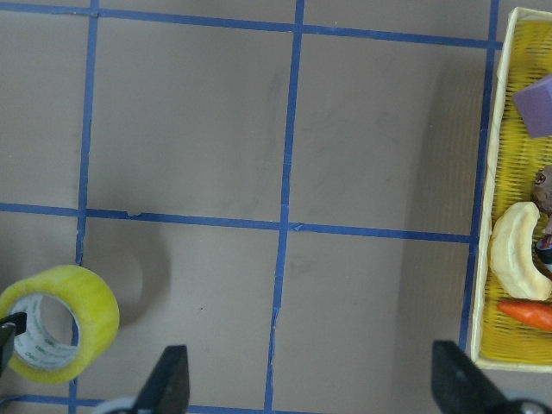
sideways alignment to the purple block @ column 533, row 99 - 0.269 m right
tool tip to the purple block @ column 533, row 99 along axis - 0.302 m
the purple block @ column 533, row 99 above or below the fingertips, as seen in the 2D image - above
